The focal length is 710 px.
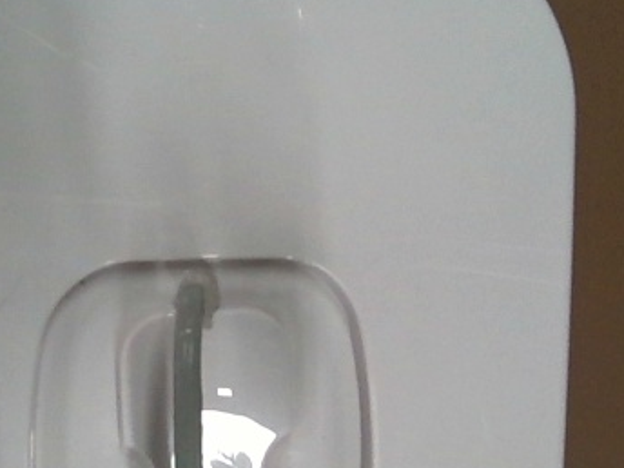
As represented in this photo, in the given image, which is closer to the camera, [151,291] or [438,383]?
[151,291]

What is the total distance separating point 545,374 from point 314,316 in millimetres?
79

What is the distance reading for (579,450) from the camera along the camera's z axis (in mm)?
405

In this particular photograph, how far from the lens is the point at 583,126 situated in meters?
0.403

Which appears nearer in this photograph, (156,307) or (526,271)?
(156,307)

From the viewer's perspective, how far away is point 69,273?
0.183m

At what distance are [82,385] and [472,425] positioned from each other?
0.119 metres

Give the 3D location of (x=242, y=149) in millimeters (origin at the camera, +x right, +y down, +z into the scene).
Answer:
(-19, -23, 195)

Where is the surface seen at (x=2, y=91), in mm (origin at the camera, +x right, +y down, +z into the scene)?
(-78, -36, 178)

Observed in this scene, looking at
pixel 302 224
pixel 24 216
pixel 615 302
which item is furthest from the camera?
pixel 615 302

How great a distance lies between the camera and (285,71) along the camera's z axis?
0.647ft

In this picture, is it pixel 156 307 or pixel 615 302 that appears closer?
pixel 156 307

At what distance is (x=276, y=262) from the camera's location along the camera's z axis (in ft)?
0.651

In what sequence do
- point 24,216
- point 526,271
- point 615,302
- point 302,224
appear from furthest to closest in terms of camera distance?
1. point 615,302
2. point 526,271
3. point 302,224
4. point 24,216

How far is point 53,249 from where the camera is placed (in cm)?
18.2

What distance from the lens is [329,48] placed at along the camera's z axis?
20.0 cm

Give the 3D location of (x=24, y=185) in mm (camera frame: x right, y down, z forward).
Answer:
(-74, -12, 180)

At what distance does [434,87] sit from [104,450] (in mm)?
139

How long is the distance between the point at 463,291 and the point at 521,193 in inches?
1.36

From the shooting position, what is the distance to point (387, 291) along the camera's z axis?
0.682ft

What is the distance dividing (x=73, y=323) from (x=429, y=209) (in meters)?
0.106

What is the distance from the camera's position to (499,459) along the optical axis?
220 millimetres

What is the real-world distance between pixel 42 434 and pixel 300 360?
0.244 feet
